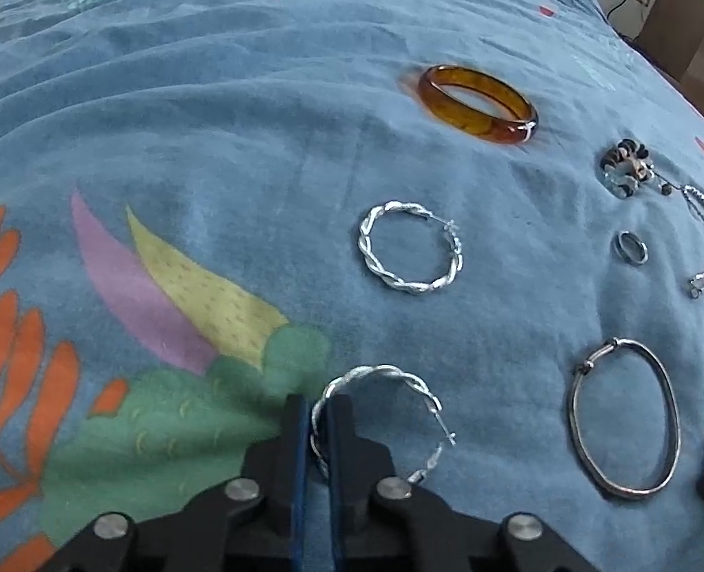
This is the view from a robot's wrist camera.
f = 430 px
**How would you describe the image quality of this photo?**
The photo is fairly clear and evenly lit, though fine details look a little soft.

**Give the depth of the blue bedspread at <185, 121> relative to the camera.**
Around 164 mm

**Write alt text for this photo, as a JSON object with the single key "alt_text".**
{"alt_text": "A black gripper over a twisted silver hoop earring, with other jewellery spread out on patterned blue fabric."}

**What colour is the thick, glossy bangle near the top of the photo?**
Translucent amber brown

